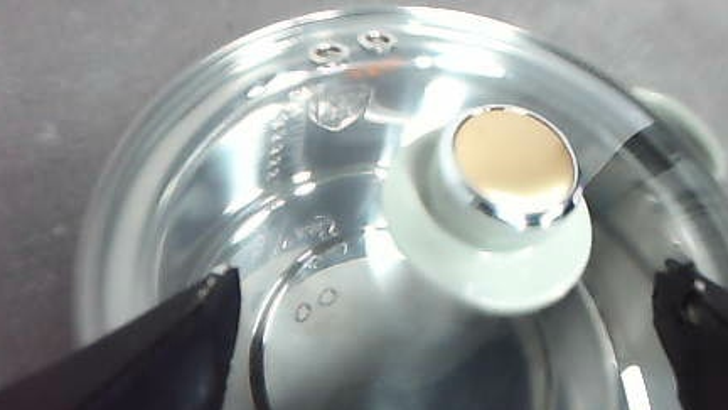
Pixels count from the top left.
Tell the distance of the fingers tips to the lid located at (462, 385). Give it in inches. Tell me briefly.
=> Straight-line range from the fingertips to the lid: 9.6 in.
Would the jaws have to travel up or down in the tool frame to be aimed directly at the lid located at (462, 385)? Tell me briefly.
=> It's down.
